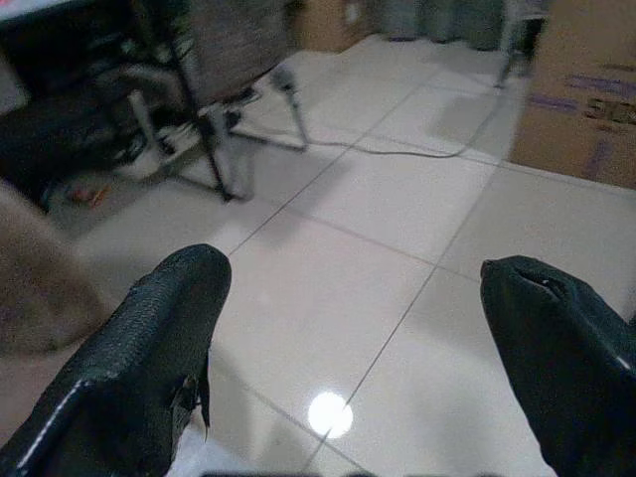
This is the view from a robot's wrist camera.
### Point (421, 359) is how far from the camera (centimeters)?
Approximately 90.6 cm.

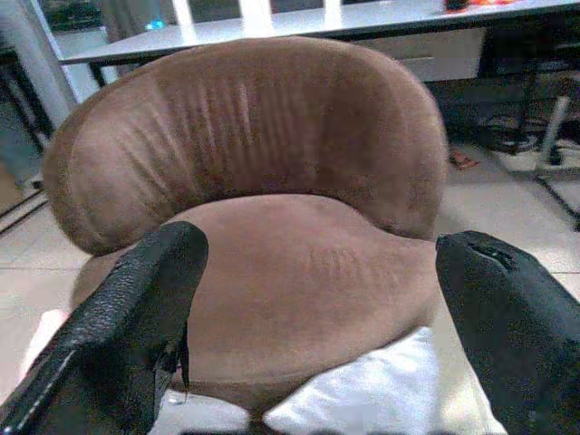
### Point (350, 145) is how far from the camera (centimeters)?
Approximately 80.1 cm.

